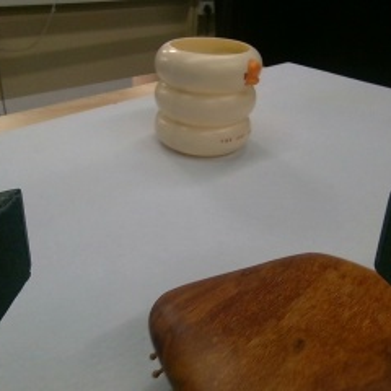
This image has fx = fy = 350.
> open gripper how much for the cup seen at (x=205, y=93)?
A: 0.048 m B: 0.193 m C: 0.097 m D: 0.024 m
C: 0.097 m
